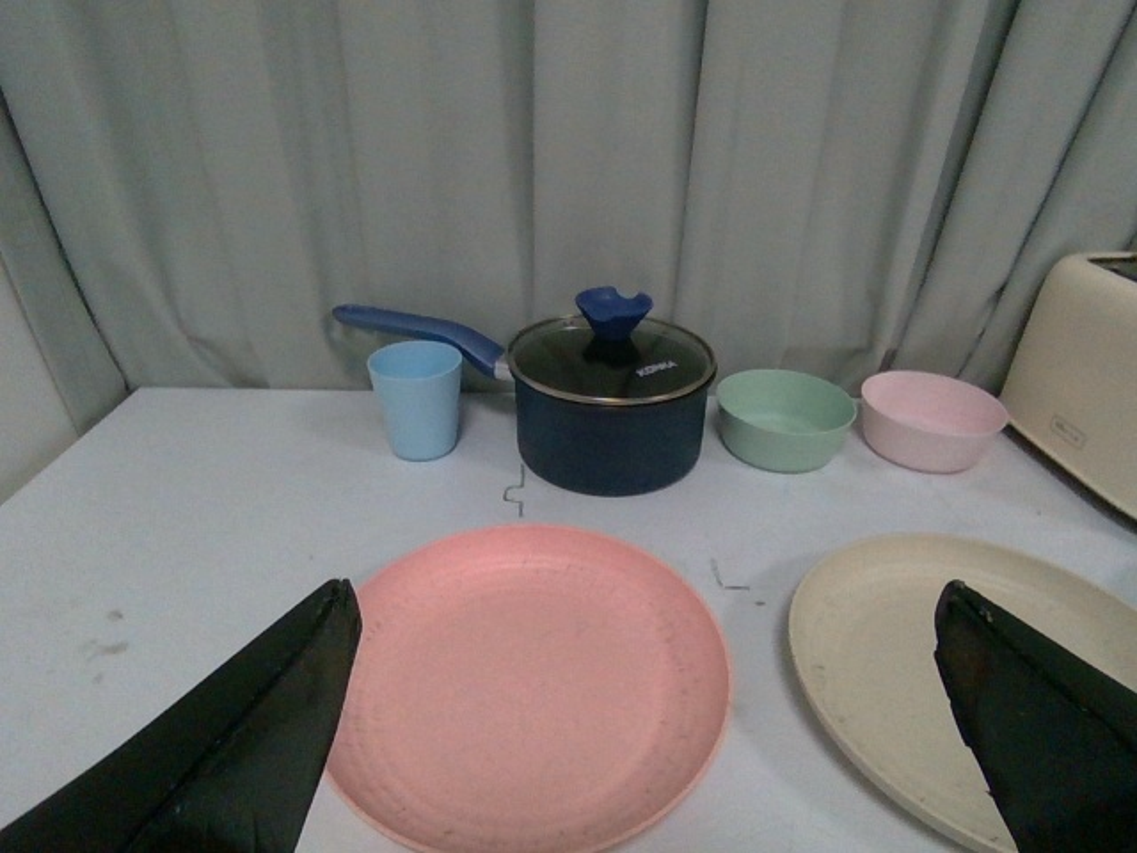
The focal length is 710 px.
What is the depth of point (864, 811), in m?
0.339
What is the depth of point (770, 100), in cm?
53.2
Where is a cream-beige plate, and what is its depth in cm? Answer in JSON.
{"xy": [862, 612], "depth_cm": 44.6}
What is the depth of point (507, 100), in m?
0.544
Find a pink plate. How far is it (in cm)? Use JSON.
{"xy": [539, 701], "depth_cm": 39.5}
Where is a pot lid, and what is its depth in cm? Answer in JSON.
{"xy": [558, 356], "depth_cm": 56.8}
